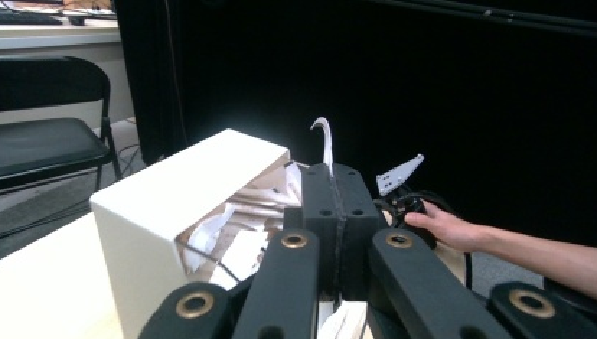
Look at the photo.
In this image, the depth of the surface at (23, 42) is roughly 1216 millimetres.
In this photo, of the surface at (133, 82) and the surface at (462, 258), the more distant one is the surface at (133, 82).
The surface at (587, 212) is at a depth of 794 millimetres.
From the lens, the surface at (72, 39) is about 1360 millimetres away.
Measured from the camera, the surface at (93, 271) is 430 millimetres away.
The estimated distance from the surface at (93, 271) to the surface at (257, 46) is 980 millimetres.
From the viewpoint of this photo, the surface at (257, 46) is 1188 millimetres away.
